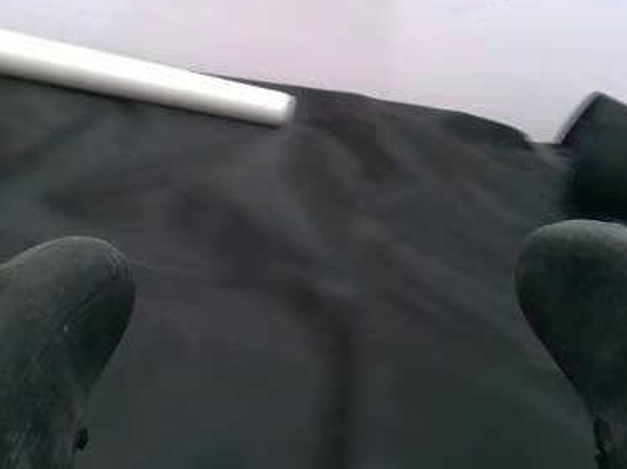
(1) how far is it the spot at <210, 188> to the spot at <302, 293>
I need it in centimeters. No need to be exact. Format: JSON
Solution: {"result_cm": 11}
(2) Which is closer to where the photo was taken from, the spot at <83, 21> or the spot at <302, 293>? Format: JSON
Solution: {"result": "spot at <302, 293>"}
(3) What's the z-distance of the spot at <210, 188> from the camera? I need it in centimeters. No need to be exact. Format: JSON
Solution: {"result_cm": 38}
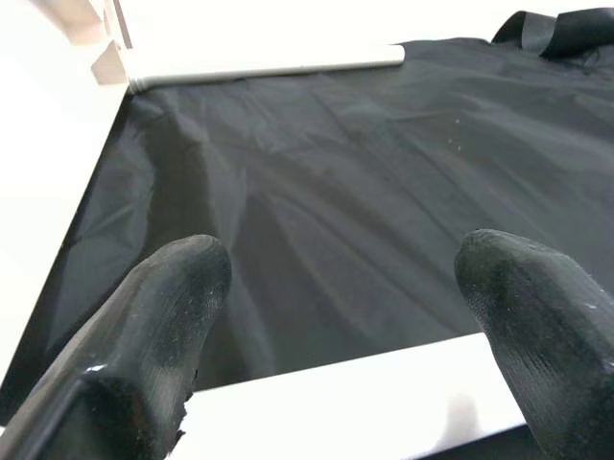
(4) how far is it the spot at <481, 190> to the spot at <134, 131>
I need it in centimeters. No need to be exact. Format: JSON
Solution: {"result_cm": 29}
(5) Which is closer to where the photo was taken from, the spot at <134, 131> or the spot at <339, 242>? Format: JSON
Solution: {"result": "spot at <339, 242>"}
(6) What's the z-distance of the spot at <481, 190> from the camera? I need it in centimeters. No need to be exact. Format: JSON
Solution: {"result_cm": 27}
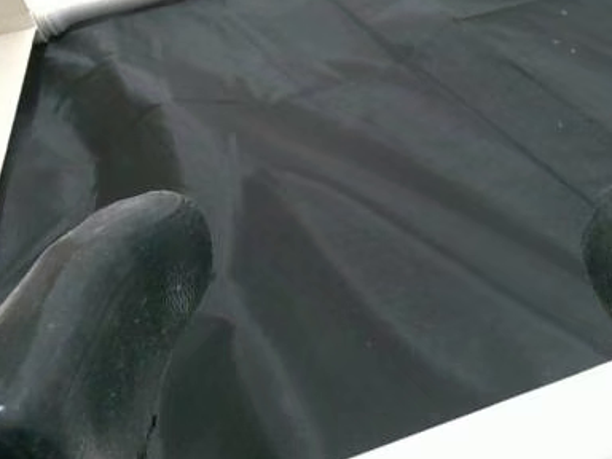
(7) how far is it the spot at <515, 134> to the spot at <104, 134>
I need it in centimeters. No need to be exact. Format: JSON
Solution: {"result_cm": 20}
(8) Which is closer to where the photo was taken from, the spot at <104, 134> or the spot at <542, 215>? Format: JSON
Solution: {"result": "spot at <542, 215>"}
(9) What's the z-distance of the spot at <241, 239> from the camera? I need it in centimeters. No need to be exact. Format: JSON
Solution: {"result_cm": 23}
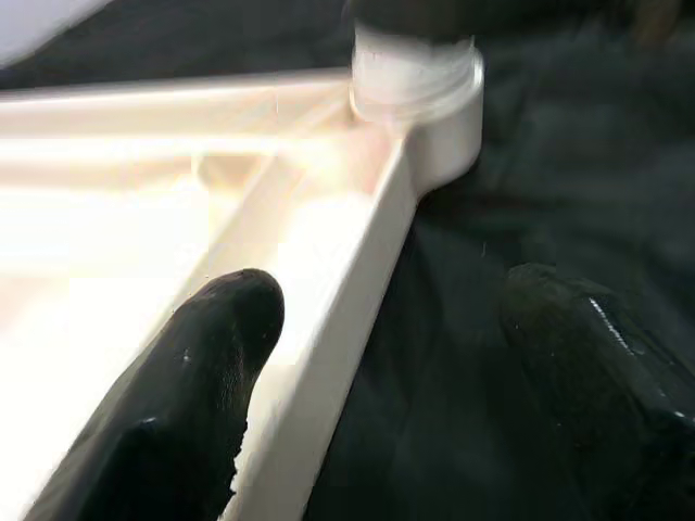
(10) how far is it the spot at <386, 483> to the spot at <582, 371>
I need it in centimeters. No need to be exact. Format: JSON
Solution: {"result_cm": 8}
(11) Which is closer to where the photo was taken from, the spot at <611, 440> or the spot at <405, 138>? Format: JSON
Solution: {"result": "spot at <611, 440>"}
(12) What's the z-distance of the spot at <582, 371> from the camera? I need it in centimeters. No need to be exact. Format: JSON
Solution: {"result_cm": 7}
